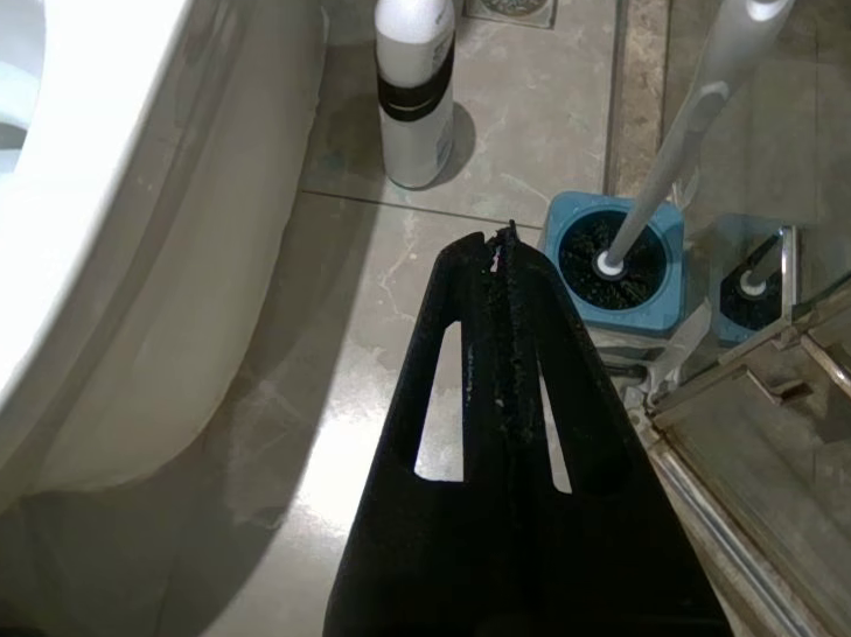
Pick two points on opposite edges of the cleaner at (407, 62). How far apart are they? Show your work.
Real size ≈ 6.2 cm
Edges: (376, 62), (453, 62)
Size in the image = 453 − 376 = 77 px
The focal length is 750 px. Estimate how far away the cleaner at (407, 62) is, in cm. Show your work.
Distance from the camera = focal length × real size ÷ size in the image = 750 × 6.2 ÷ 77 = 60.4 cm
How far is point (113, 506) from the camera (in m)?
0.655
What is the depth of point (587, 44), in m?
0.821
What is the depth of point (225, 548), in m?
0.645
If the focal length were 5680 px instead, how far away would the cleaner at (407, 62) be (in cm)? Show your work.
Distance from the camera = focal length × real size ÷ size in the image = 5680 × 6.2 ÷ 77 = 457.4 cm
